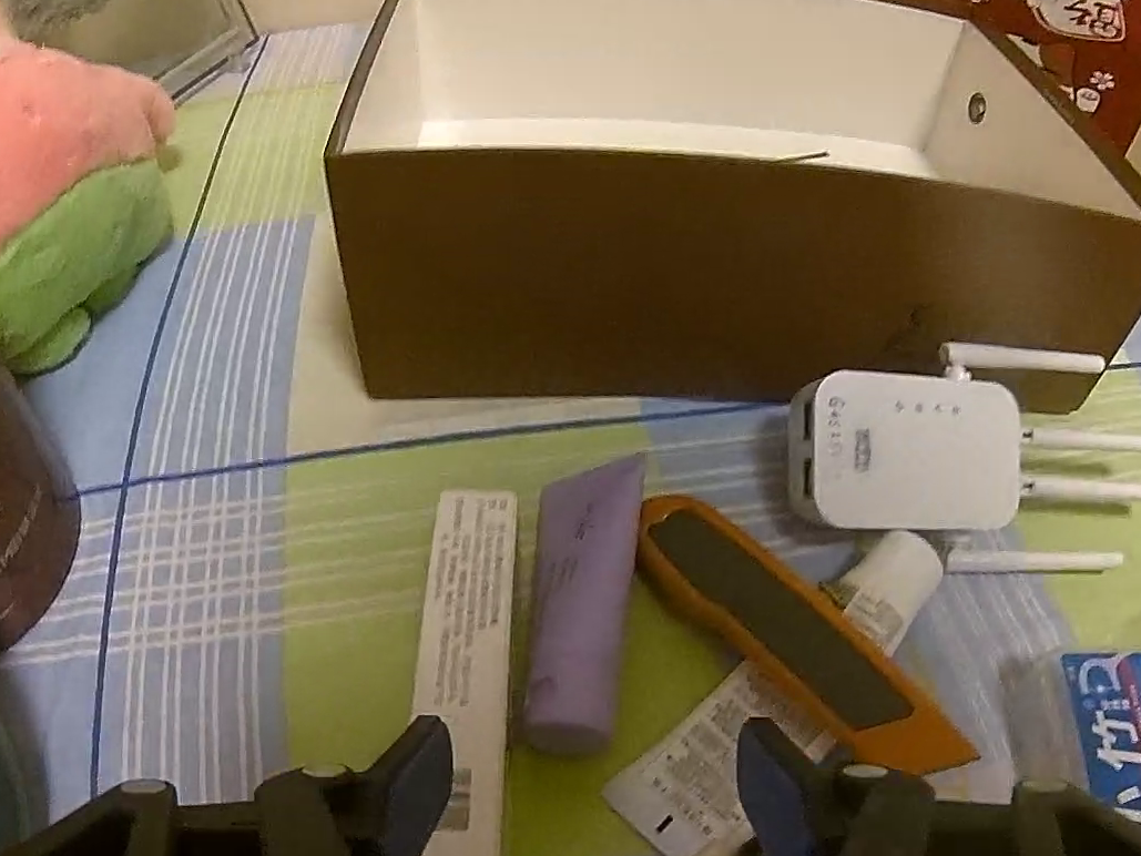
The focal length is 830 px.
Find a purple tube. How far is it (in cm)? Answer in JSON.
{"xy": [590, 516], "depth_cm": 28.7}
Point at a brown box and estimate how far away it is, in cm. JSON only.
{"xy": [602, 171], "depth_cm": 24.7}
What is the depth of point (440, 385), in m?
0.33
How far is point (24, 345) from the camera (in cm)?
30.2
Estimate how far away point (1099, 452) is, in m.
0.35
